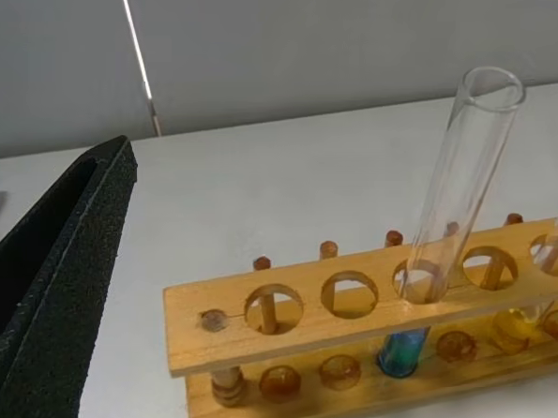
Prompt: Of the two, the spot at 186,273 and the spot at 158,91, which one is farther back?
Response: spot at 158,91

Prompt: Say how far the spot at 82,0 is from the spot at 517,163. (in centimetres) Number only.
Response: 29.2

Prompt: In this picture, how far from the camera is the spot at 517,163 (centimetres)? Number only.
Response: 39.5

Prompt: Can you tell how far the spot at 82,0 is from the camera (centimetres)? Number only.
Response: 35.4

